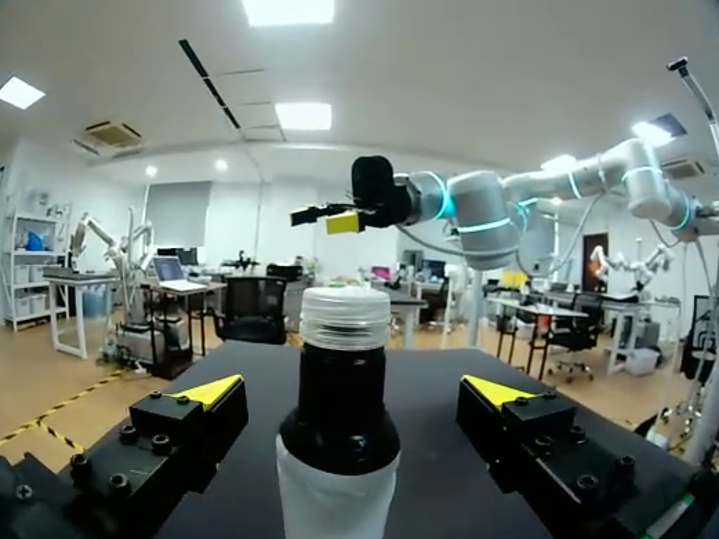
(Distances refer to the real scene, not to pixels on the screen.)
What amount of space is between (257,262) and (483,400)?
3.656 meters

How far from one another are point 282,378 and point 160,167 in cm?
365.4

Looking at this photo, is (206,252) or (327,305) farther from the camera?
(206,252)

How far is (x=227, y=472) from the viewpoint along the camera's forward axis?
0.706ft

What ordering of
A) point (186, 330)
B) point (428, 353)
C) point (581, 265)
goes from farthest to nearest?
point (581, 265) > point (186, 330) > point (428, 353)

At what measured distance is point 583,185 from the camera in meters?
0.515

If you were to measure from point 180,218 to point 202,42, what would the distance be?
290.0 centimetres

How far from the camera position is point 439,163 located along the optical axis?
310.9cm

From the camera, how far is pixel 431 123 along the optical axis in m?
2.361

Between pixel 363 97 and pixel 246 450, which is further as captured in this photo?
pixel 363 97

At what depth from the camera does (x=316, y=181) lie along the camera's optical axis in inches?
150.73

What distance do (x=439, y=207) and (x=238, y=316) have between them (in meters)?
1.548

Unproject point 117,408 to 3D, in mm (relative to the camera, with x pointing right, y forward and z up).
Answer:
(-1370, 1100, -809)

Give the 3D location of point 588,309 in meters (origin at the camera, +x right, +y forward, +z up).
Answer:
(2.476, 2.423, -0.430)

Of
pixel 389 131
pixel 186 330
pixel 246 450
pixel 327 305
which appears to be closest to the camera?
pixel 327 305

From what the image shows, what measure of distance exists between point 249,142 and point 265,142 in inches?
7.13

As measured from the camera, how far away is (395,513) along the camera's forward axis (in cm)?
18.0

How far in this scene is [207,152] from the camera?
8.787 feet

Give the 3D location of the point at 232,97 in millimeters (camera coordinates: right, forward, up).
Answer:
(-993, 1873, 1377)

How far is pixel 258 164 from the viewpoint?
317.4cm

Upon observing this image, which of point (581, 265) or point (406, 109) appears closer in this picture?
point (406, 109)

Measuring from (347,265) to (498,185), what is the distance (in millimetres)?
3522

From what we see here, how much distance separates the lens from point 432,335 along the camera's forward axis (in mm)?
3762
